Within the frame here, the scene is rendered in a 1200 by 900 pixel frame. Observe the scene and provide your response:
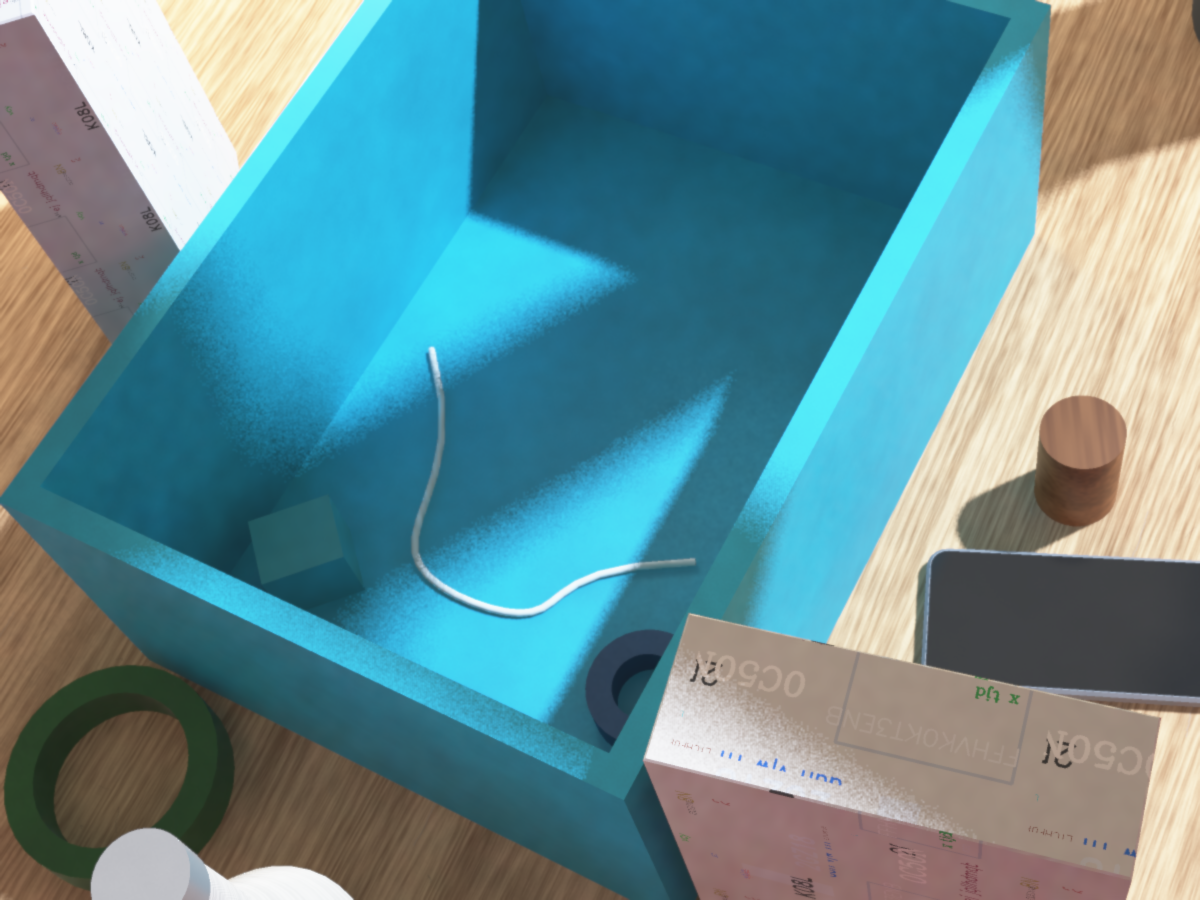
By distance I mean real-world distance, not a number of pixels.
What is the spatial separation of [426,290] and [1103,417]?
367mm

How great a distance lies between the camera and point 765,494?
0.706 metres

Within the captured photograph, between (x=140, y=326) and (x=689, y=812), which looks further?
(x=140, y=326)

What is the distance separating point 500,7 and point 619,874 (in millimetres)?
456

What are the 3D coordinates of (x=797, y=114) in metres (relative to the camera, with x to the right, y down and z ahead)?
(0.101, -0.172, 0.939)

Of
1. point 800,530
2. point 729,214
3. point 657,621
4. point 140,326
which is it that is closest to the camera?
point 800,530

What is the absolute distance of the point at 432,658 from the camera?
88.0cm

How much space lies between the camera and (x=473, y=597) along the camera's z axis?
2.929 ft

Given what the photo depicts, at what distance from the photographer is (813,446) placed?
0.712 m

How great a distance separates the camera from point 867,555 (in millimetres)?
866

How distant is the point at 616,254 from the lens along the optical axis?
0.980 metres

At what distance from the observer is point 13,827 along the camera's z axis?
0.849 metres

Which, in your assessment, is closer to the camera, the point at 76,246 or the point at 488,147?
the point at 76,246

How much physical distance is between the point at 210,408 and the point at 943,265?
0.342 meters

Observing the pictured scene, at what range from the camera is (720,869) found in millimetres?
705

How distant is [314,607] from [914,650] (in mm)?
293

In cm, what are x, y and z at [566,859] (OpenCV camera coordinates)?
(-1.5, 18.0, 80.4)
